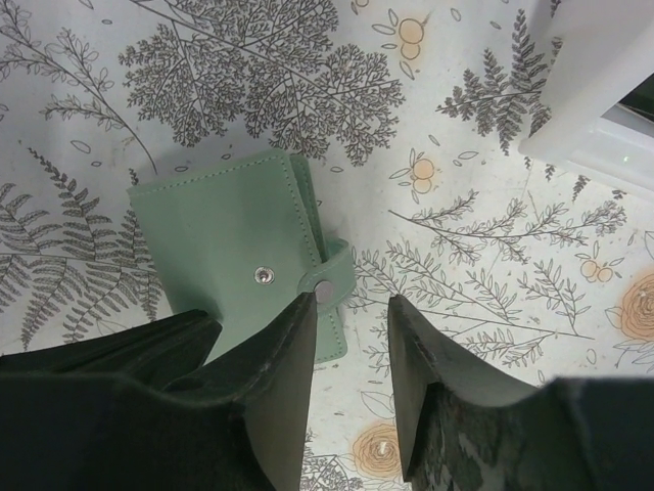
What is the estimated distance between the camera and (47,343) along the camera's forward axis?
231mm

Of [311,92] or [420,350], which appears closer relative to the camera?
[420,350]

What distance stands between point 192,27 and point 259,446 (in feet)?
0.584

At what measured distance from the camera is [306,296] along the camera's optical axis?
0.479 feet

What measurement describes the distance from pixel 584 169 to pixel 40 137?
232 millimetres

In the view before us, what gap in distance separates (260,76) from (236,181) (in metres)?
0.048

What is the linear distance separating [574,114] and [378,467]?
0.217m

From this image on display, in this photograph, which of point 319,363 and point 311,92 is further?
point 319,363

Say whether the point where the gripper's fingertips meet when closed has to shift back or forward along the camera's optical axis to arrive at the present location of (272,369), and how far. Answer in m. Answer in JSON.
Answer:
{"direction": "back", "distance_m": 0.065}

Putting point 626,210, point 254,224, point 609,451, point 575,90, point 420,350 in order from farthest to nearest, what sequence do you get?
point 626,210
point 254,224
point 575,90
point 420,350
point 609,451

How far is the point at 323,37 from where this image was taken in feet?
0.620

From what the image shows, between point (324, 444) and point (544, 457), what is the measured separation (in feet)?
0.789

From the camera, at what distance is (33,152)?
202 mm

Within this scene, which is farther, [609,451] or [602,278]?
[602,278]

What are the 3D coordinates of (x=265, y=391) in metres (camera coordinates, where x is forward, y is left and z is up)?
(0.071, 0.010, -0.023)

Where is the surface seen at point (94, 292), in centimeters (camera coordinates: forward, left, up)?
(22.2, 11.4, -2.3)

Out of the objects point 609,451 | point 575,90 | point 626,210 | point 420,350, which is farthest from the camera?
point 626,210

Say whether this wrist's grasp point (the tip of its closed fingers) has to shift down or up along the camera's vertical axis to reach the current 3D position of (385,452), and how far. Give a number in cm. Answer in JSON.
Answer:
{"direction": "down", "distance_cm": 10.2}

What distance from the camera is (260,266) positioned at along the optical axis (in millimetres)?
199

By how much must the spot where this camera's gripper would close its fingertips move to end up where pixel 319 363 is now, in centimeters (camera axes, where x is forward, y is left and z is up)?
(8.8, 1.2, -4.3)

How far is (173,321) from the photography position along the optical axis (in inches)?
7.43

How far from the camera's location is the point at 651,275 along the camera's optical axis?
0.225 metres

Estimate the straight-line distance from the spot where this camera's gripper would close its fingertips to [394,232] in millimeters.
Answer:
76

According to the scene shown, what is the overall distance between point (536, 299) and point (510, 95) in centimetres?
10.5

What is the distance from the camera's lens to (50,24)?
18.6cm

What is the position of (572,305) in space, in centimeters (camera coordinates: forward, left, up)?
(22.9, -13.3, -3.2)

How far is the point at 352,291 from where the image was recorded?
0.684 ft
